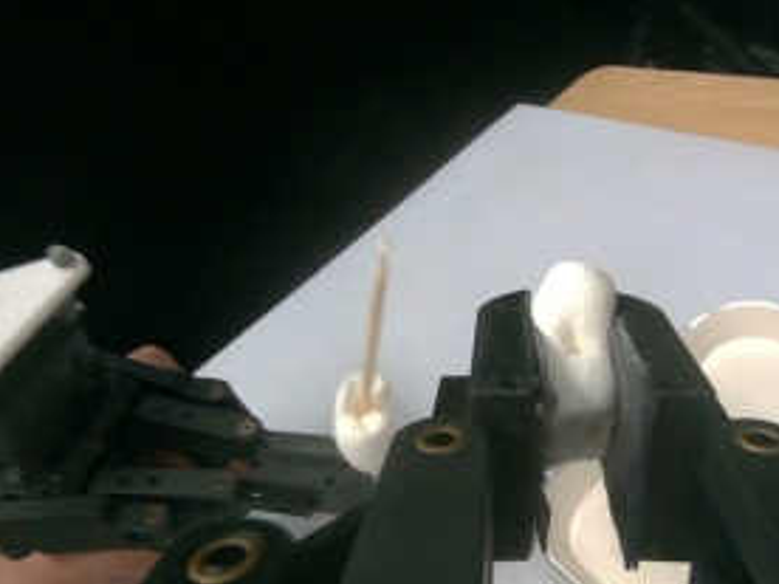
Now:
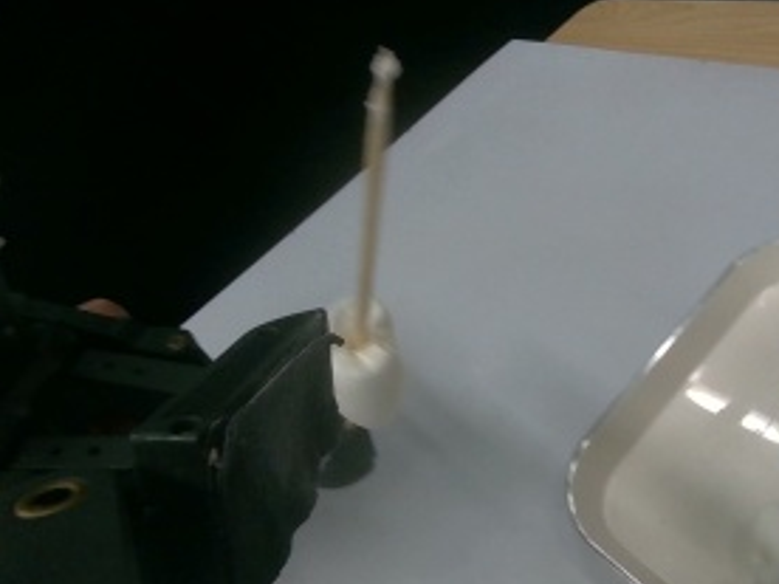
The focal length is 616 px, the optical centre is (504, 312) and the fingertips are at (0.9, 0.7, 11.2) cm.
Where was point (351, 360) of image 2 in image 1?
[357, 424]
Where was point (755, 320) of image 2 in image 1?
[707, 373]
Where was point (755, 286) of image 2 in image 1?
[708, 343]
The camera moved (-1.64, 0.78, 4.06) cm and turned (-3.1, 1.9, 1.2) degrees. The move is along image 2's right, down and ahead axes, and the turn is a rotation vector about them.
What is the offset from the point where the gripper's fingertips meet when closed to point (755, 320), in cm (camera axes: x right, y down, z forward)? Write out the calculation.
Same point in image 1: (707, 373)
Lens distortion: small
Corrected for the turn = (707, 373) rotated by (3.1, -1.9, -1.2) degrees = (685, 335)
Parallax in x = 685 - 755 = -70 px
Pixels from centre = 685 - 504 = 181 px
Depth = (focal length * move right - pixels from centre * move ahead) / parallax = (616 * (-1.64) - 181 * 4.06) / (-70) = (-1010.24 - 734.86) / (-70) = -1745.1 / (-70) = 24.9 cm
Right of the camera = (x - centre x) * depth / focal length = (755 - 504) * 24.9 / 616 = 10.1 cm
Down from the camera = (y - centre y) * depth / focal length = (320 - 312) * 24.9 / 616 = 0.3 cm
From the fingertips = (right, down, depth) - fingertips = (10.1, 0.3, 24.9) - (0.9, 0.7, 11.2) = (9.2, -0.4, 13.7) cm
Would closing now pinch that exact spot? no
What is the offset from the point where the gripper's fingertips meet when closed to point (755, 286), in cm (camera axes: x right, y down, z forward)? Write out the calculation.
Same point in image 1: (708, 343)
Lens distortion: small
Corrected for the turn = (708, 343) rotated by (3.1, -1.9, -1.2) degrees = (686, 305)
Parallax in x = 686 - 755 = -69 px
Pixels from centre = 686 - 504 = 182 px
Depth = (focal length * move right - pixels from centre * move ahead) / parallax = (616 * (-1.64) - 182 * 4.06) / (-69) = (-1010.24 - 738.92) / (-69) = -1749.16 / (-69) = 25.4 cm
Right of the camera = (x - centre x) * depth / focal length = (755 - 504) * 25.4 / 616 = 10.3 cm
Down from the camera = (y - centre y) * depth / focal length = (286 - 312) * 25.4 / 616 = -1.1 cm
From the fingertips = (right, down, depth) - fingertips = (10.3, -1.1, 25.4) - (0.9, 0.7, 11.2) = (9.4, -1.8, 14.2) cm
Would closing now pinch that exact spot? no
